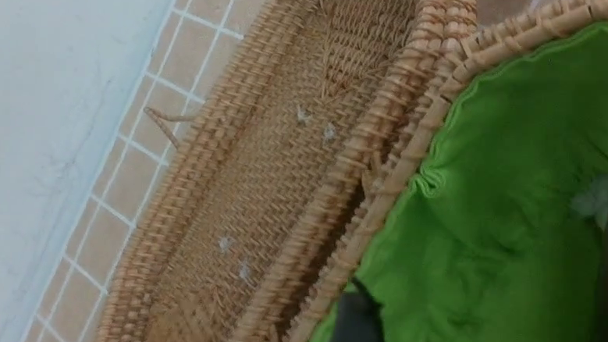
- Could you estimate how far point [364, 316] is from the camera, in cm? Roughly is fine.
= 11
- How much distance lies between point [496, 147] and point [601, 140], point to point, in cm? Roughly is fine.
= 3
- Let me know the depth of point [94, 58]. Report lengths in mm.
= 497
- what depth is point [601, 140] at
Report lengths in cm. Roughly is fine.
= 22
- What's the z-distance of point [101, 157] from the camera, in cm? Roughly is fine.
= 53
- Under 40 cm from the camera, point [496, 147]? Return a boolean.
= true
